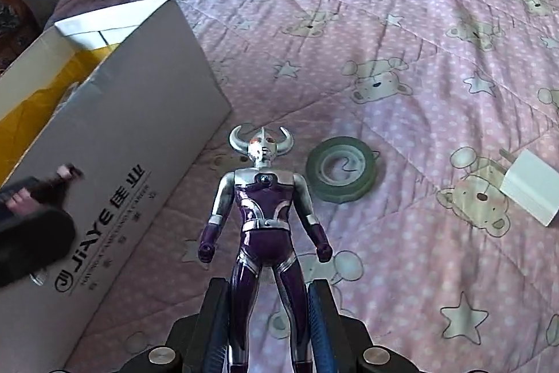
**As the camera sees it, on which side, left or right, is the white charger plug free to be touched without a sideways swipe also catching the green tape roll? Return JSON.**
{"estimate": "right"}

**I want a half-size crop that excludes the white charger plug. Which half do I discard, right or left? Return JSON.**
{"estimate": "right"}

